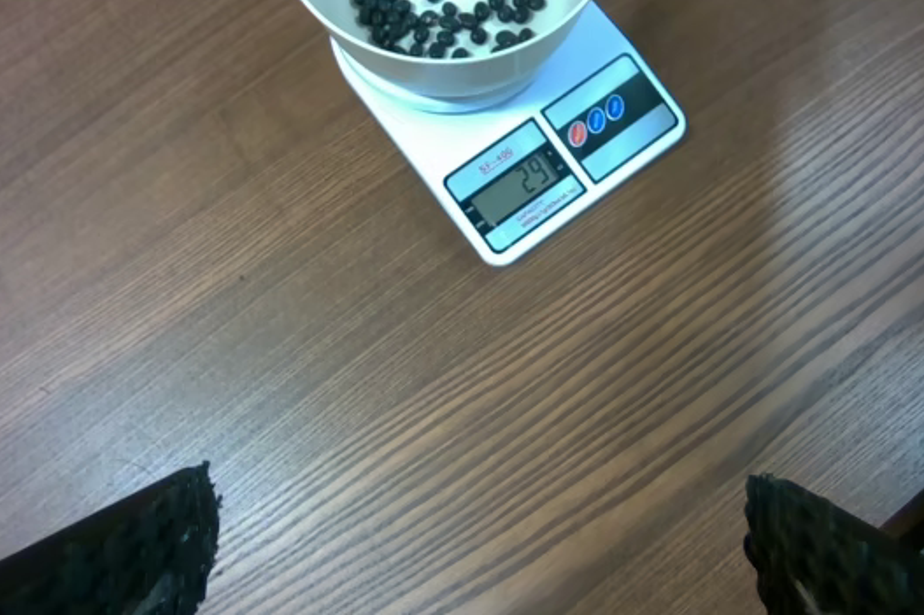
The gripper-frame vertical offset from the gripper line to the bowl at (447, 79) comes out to 4.8 cm up.
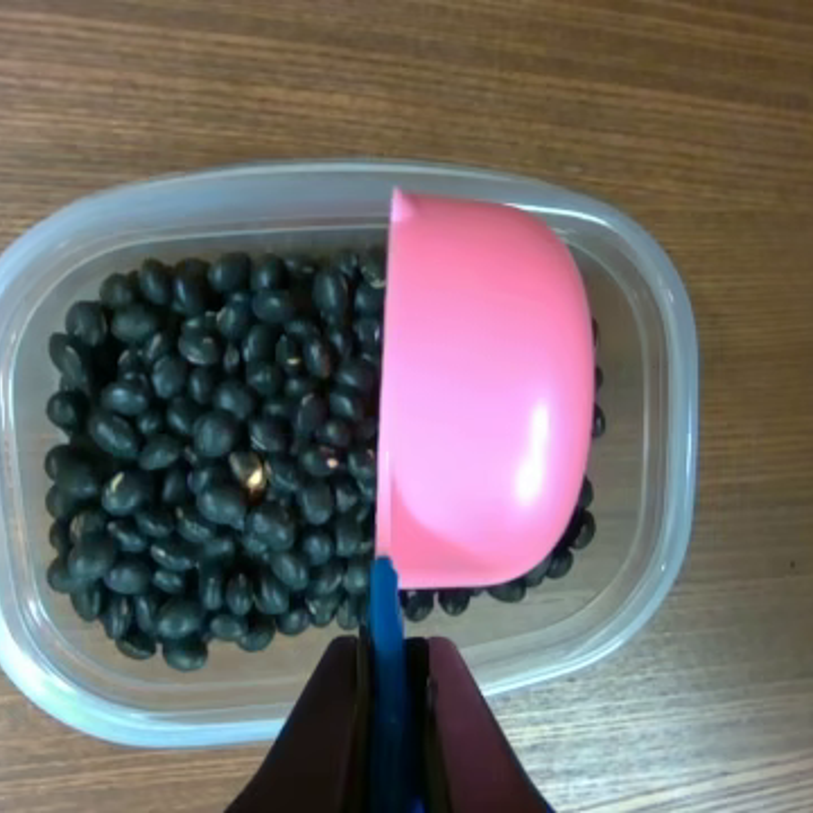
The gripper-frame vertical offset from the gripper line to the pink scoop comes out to 1.9 cm up.
